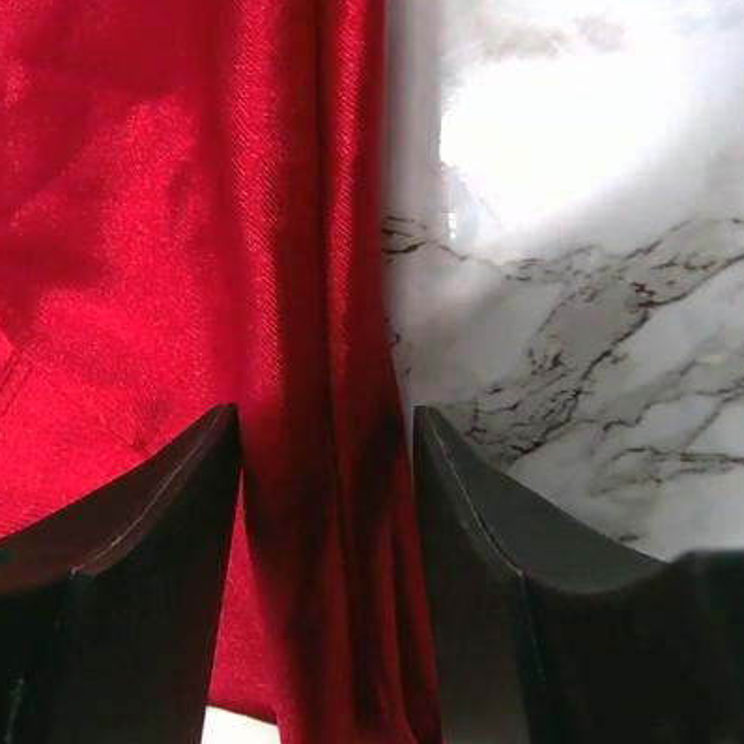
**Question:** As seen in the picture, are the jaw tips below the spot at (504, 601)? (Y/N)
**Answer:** N

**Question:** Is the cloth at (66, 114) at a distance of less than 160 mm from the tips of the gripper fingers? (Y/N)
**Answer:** Y

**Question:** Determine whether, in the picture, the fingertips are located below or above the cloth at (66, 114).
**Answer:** below

